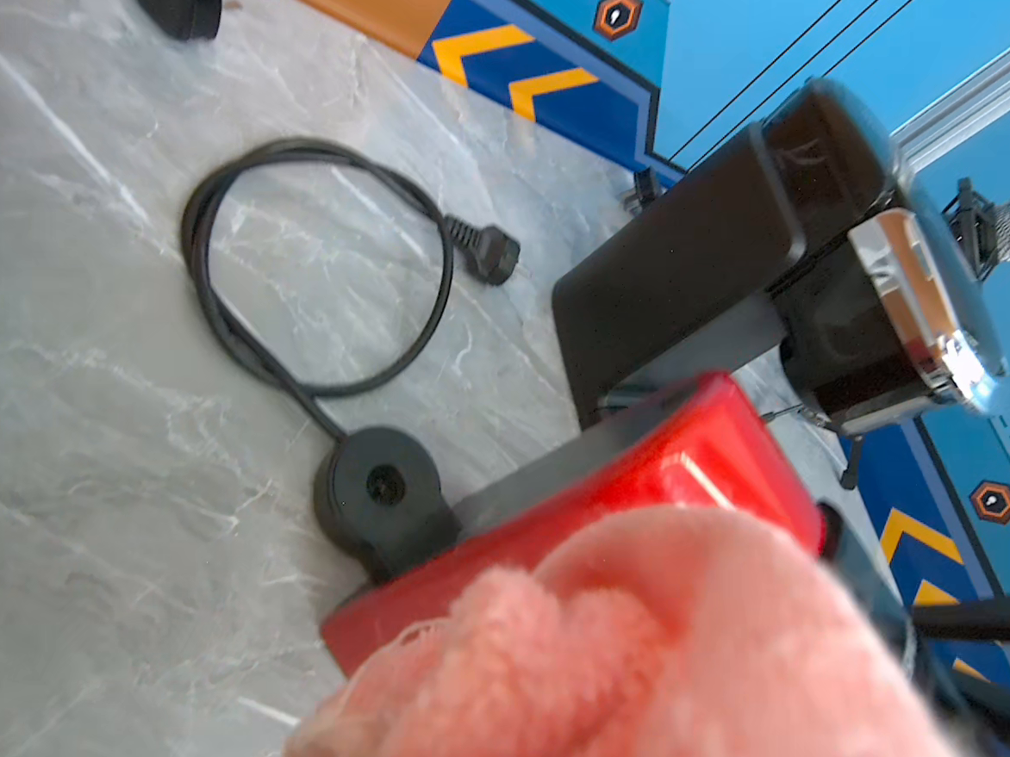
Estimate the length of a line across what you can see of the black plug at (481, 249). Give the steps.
True size ≈ 5.7 cm
Endpoints: (447, 226), (513, 270)
Size in pixels = √((513 − 447)² + (270 − 226)²) = 79 px
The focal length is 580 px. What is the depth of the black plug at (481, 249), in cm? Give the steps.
Depth = focal length × true size / size in pixels = 580 × 5.7 / 79 = 41.8 cm
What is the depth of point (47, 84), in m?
0.281
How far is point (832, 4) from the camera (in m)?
0.571
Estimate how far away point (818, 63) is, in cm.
63.0
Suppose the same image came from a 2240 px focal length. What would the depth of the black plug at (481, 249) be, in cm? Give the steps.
Depth = focal length × true size / size in pixels = 2240 × 5.7 / 79 = 161.6 cm
